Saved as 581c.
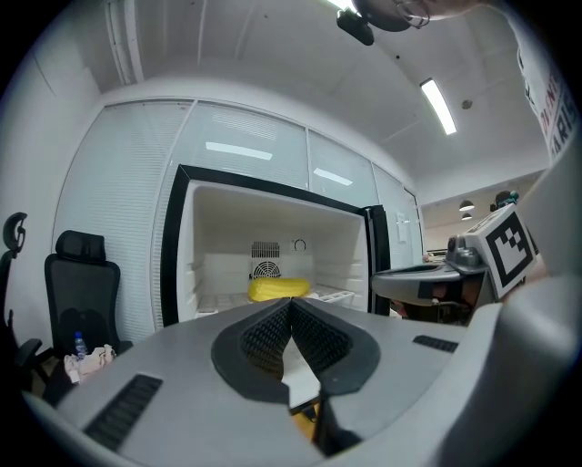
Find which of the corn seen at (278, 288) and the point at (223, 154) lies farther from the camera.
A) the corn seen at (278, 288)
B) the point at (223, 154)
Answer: B)
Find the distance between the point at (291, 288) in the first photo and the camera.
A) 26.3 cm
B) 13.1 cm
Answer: A)
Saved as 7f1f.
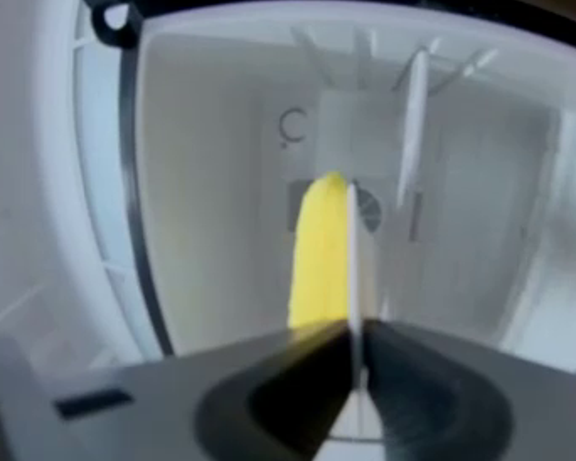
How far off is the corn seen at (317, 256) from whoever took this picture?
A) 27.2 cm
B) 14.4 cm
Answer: B)
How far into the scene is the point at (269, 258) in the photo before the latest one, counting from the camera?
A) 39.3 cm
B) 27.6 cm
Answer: A)
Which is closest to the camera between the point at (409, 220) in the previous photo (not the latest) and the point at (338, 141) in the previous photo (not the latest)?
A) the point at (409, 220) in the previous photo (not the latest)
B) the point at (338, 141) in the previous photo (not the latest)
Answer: B)
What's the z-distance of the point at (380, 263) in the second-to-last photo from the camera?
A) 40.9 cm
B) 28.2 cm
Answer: B)
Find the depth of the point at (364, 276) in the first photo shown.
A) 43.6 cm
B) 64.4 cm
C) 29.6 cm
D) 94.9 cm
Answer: C)
